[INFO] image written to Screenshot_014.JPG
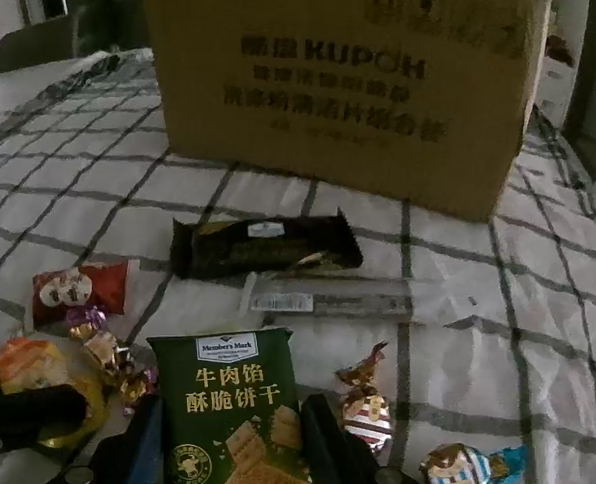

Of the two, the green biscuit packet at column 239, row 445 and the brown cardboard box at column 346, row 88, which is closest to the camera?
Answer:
the green biscuit packet
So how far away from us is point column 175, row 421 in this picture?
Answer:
10 centimeters
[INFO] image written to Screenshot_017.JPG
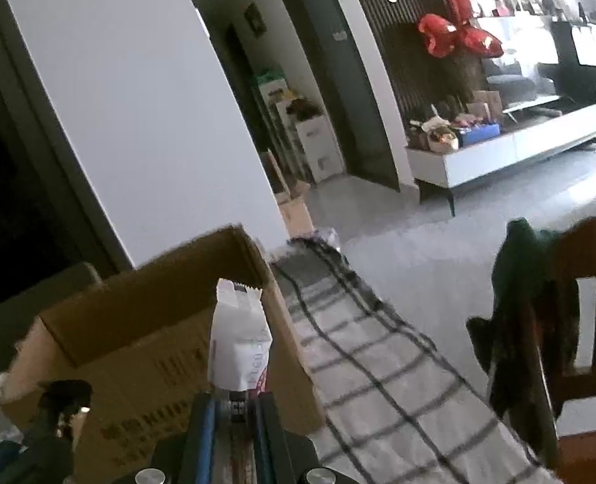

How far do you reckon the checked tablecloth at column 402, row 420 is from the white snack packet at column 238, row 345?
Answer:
23 centimeters
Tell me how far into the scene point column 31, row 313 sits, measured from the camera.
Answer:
63 centimeters
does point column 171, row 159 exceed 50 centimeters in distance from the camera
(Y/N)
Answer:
Y
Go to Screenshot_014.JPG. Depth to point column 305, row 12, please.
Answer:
18 centimeters
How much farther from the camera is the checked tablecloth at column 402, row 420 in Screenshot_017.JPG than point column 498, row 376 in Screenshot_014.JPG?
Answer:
14 centimeters
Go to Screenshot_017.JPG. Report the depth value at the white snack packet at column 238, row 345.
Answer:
11 centimeters
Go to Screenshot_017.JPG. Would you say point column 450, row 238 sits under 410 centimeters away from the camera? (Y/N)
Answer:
Y
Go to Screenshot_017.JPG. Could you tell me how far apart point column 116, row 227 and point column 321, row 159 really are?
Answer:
252 centimeters
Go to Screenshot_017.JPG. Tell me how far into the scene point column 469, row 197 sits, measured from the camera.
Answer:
236 centimeters
